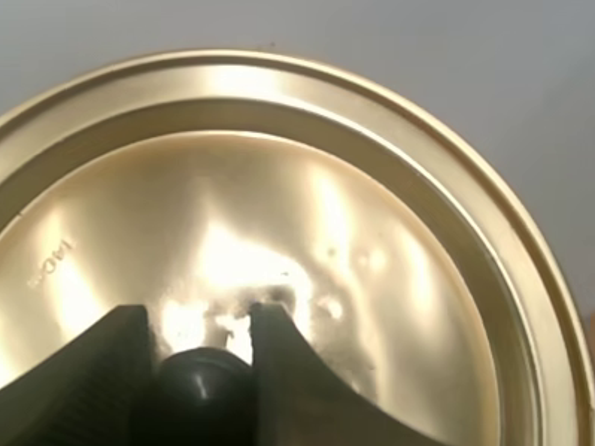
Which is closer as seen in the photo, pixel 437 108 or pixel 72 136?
pixel 72 136

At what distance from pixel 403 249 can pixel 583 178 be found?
424 mm

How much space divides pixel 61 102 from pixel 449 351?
0.117m

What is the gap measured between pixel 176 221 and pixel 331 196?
4.1 cm

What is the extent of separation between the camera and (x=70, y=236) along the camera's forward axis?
147 mm

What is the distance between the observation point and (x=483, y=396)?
5.73 inches

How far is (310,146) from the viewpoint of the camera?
154mm

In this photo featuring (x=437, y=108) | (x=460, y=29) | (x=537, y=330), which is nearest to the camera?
(x=537, y=330)

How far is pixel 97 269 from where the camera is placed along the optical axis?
14.5cm

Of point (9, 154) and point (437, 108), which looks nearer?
point (9, 154)

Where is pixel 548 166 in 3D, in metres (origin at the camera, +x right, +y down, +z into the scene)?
(0.207, -0.047, 0.488)

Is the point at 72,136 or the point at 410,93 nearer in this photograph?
the point at 72,136

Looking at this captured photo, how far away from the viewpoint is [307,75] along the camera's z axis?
0.486ft

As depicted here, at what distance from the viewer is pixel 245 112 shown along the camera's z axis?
0.490 feet

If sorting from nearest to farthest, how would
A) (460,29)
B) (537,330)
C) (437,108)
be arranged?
(537,330)
(460,29)
(437,108)

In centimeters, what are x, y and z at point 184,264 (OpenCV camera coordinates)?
(-2.9, 1.1, 14.7)

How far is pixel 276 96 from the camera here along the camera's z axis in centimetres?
14.7

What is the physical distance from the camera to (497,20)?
1.270 feet

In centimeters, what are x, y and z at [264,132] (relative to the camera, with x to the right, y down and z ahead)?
(-0.9, -2.4, 15.3)

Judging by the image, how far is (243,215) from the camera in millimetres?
150

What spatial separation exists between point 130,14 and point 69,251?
19.8 centimetres

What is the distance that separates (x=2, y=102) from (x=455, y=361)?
275mm

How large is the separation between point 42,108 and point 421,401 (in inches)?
4.72
